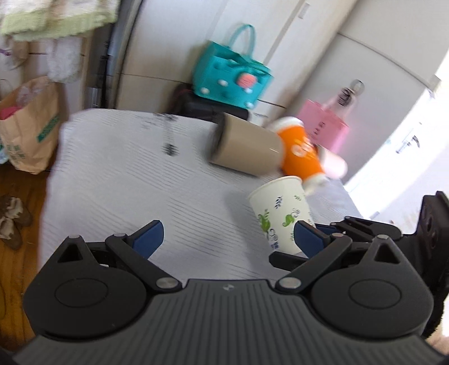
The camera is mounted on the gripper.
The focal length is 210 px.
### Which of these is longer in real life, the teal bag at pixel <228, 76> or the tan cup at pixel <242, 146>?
the teal bag

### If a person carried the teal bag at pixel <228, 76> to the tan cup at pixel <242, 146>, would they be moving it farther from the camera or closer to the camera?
closer

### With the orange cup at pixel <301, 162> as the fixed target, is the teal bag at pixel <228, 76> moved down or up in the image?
down

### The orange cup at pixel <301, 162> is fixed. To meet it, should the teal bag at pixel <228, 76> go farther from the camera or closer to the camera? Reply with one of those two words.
closer

